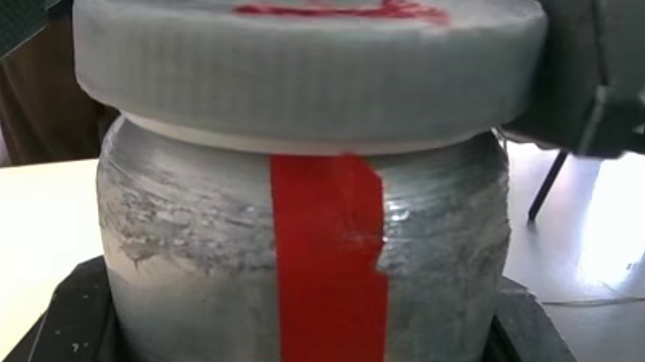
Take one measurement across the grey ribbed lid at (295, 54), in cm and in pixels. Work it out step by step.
True span ~ 4.4 cm
Edges: (75, 39), (532, 72)
Apparent span = sqrt((532 - 75)**2 + (72 - 39)**2) = 458 px
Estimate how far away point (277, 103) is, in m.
0.053
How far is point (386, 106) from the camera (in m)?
0.053
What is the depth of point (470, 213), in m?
0.061
